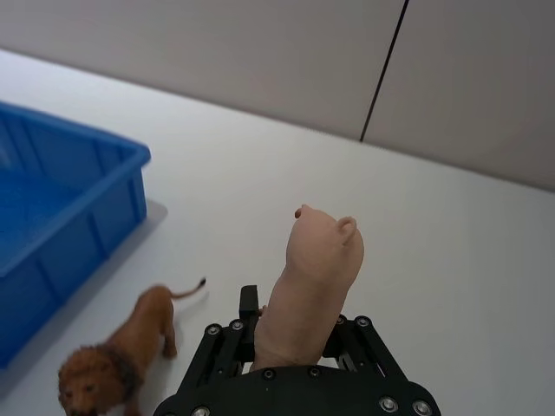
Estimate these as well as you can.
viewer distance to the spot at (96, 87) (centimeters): 50.5
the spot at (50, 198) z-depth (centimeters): 31.4
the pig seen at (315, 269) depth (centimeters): 12.2
